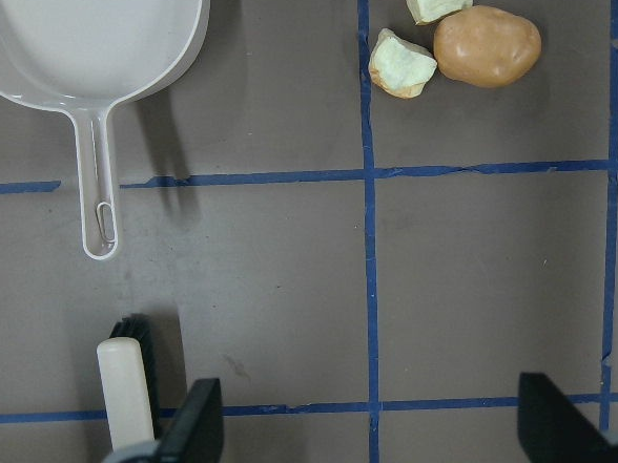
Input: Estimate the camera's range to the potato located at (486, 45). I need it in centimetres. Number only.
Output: 42.3
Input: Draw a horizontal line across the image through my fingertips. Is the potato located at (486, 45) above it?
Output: yes
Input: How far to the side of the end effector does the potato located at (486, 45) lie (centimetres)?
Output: right: 12.2
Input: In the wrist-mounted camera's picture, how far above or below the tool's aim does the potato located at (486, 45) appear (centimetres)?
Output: up: 17.1
